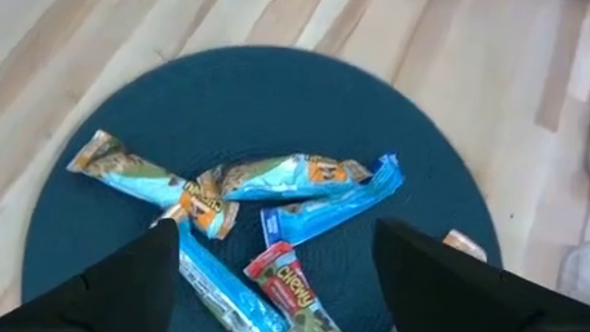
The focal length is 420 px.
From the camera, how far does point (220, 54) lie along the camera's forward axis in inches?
14.83

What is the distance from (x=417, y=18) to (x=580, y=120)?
190 millimetres

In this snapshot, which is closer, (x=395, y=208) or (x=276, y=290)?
(x=276, y=290)

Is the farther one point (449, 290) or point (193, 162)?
point (193, 162)

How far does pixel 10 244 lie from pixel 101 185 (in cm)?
7.7

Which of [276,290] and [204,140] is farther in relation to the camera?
[204,140]

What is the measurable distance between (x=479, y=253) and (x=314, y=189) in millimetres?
144

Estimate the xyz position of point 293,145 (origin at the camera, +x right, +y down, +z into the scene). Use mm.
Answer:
(-2, -18, 362)

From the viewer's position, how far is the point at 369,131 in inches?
15.16

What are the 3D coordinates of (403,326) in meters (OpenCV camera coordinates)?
(0.023, 0.035, 0.095)

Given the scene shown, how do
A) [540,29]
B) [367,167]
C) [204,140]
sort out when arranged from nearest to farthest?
[204,140] < [367,167] < [540,29]

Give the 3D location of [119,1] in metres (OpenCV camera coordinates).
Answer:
(-0.163, -0.152, 0.374)

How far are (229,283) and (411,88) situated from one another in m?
0.253

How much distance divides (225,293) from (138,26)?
24.9 cm

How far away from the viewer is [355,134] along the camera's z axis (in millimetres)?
380

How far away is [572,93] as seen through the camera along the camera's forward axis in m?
0.461

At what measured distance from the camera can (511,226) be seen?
39.1 cm

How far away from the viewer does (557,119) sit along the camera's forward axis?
0.445m

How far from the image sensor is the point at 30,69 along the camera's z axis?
332mm

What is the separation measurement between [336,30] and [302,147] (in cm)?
13.4

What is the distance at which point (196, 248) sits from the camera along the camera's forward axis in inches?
11.57

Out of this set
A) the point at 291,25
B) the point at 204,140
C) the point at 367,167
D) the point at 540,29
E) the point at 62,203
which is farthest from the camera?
the point at 540,29

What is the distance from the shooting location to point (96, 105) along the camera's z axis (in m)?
0.335
